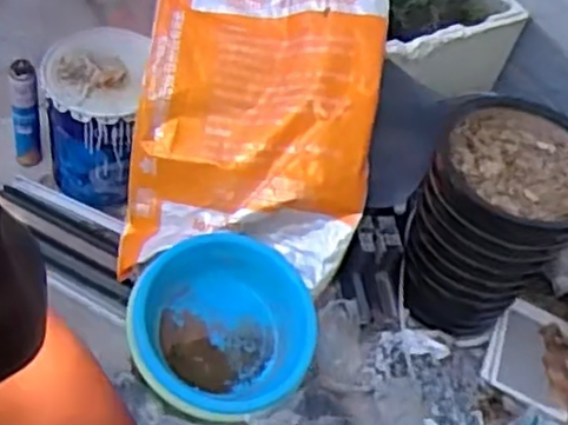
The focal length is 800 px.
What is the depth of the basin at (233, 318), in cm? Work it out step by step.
Edges: (125, 327), (317, 327)
Real size ~ 40.2 cm
Apparent size = 317 - 125 = 192 px
Distance = focal length * real size / apparent size = 800 * 40.2 / 192 = 167.5 cm
